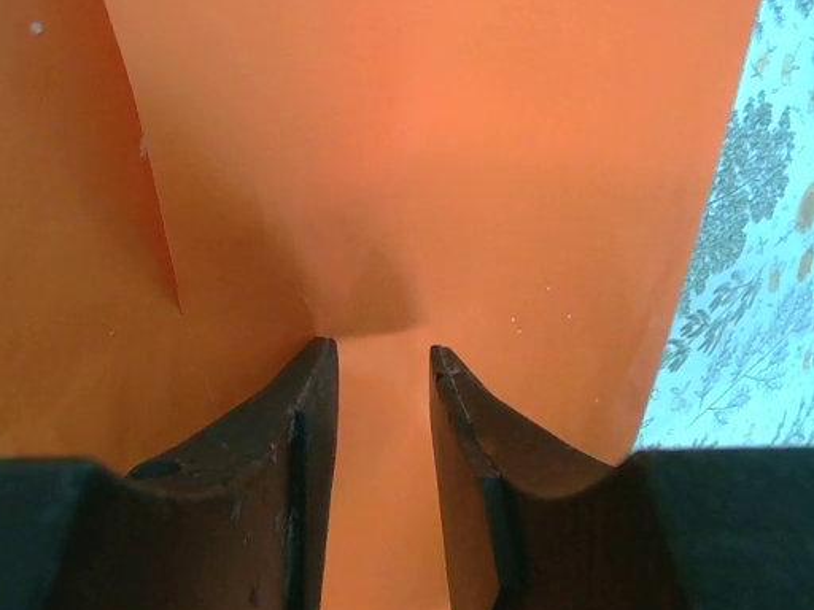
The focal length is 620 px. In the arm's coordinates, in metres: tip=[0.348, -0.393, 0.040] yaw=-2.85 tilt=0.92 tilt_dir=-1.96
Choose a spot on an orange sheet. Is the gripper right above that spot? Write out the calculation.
Orange sheet: at (436, 115)
Spot straight below the gripper: (344, 339)
Offset right in the picture ~ 0.025 m
Offset up in the picture ~ 0.056 m
Picture right, in the arm's axes = (cos(yaw), sin(yaw)) = (cos(-2.85), sin(-2.85)) = (-0.958, -0.287)
Picture up, in the arm's axes = (-sin(yaw), cos(yaw)) = (0.287, -0.958)
Move = offset right * picture right + offset up * picture up = 0.025 * (-0.958, -0.287) + 0.056 * (0.287, -0.958) = (-0.008, -0.061) m
Goal = tip + move = (0.348, -0.393) + (-0.008, -0.061) = (0.340, -0.454) m
Distance to move = sqrt((-0.008)**2 + (-0.061)**2) = 0.062 m
Lined up (within 0.02 m)? 0.062 >= 0.02, so no
